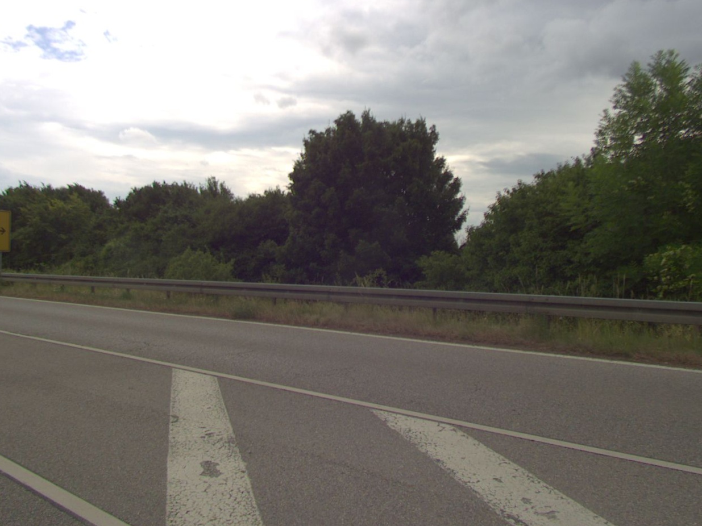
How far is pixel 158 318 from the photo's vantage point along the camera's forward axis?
12.7m

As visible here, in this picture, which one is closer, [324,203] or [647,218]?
[647,218]

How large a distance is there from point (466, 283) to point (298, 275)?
989 cm

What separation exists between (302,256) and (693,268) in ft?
55.9

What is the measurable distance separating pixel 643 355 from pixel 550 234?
617 cm

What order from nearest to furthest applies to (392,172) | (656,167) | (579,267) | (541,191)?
1. (656,167)
2. (579,267)
3. (541,191)
4. (392,172)

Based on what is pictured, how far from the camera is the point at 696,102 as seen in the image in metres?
11.6

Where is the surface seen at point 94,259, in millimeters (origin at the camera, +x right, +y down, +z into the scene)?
(-15374, -162, 32606)

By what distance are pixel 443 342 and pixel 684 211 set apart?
21.8ft

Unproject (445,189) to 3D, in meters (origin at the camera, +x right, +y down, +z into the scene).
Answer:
(3.88, -3.00, 24.07)

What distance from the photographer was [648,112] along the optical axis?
11.3 m

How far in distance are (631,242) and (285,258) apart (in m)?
16.0

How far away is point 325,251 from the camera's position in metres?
24.6

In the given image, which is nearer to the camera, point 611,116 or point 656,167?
point 656,167

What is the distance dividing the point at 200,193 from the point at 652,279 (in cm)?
3134

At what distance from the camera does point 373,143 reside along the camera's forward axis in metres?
24.2

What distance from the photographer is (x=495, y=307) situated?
9.60 metres

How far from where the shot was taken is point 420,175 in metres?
24.8

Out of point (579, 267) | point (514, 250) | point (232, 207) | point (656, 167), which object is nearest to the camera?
point (656, 167)

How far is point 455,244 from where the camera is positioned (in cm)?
2582

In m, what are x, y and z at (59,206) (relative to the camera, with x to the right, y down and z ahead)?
(-19.89, -3.74, 36.89)

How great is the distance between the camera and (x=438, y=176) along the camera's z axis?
24326 millimetres

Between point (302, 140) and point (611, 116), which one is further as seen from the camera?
point (302, 140)
